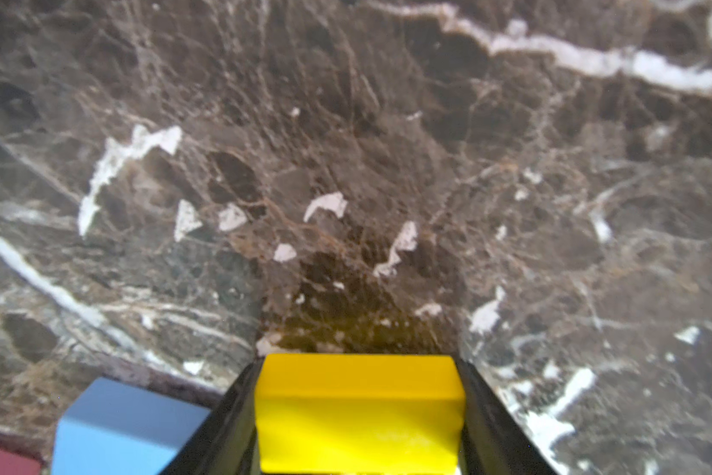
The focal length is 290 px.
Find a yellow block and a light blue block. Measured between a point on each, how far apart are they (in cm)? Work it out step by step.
Yellow block: at (348, 413), depth ≈ 8.1 cm
Light blue block: at (125, 429), depth ≈ 8.7 cm
Gap in the image plane ≈ 6.9 cm
Depth gap = 8.7 − 8.1 = 0.6 cm
Total distance = √(gap in the image plane² + depth gap²) = √(6.9² + 0.6²) = 6.9 cm
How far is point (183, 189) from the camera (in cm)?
8.0
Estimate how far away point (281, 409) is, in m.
0.080
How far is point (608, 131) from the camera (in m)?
0.077
